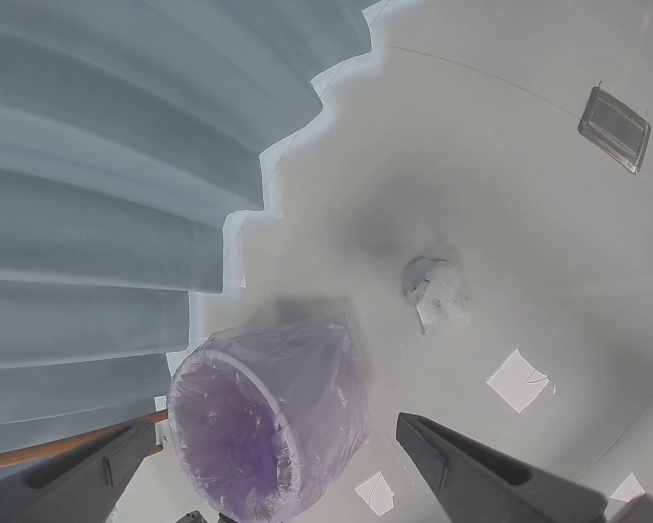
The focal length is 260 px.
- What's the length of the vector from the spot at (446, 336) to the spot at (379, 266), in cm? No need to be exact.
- 15 centimetres
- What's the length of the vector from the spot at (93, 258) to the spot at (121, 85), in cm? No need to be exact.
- 26 centimetres
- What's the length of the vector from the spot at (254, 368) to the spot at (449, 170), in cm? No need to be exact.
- 40 centimetres
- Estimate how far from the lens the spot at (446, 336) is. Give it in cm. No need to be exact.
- 38 centimetres
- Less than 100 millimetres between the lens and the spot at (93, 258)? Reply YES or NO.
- NO
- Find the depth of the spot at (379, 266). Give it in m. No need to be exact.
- 0.44 metres
